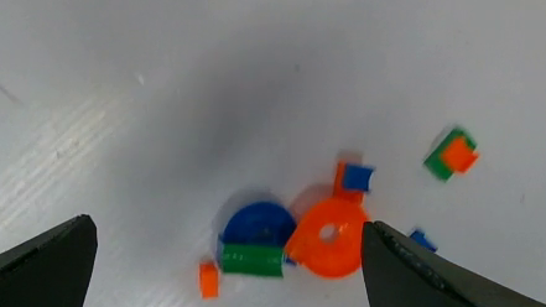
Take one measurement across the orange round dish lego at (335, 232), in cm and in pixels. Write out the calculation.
Real size ≈ 4.5 cm
Edges: (313, 271), (352, 204)
Size in pixels = √((352 − 313)² + (271 − 204)²) = 78 px
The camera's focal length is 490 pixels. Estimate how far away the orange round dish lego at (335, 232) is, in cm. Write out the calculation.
Depth = focal length × real size / size in pixels = 490 × 4.5 / 78 = 28.3 cm
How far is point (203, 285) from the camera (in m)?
0.275
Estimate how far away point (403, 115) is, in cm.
30.1
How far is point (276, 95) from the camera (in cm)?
28.5
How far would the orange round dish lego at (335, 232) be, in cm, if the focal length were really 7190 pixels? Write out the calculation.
Depth = focal length × real size / size in pixels = 7190 × 4.5 / 78 = 414.8 cm
